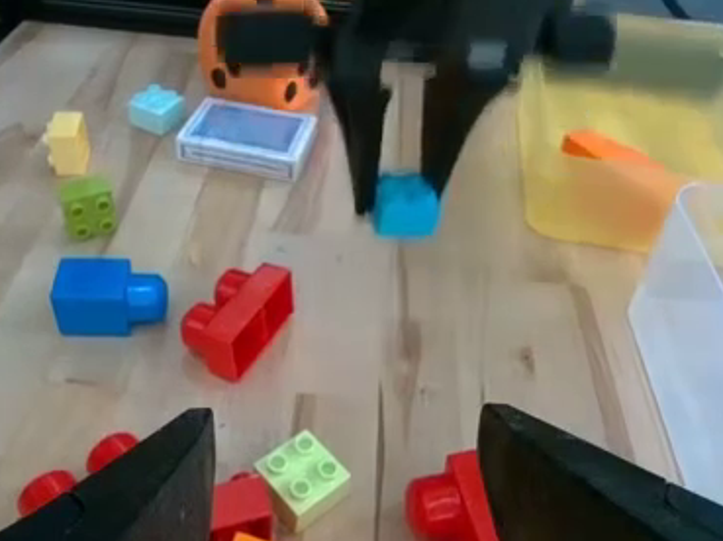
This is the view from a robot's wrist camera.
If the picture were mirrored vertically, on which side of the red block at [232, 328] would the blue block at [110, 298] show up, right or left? left
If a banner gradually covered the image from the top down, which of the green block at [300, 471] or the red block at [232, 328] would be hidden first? the red block
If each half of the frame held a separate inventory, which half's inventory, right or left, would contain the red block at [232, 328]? left
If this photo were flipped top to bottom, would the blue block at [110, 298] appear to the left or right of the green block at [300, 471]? left
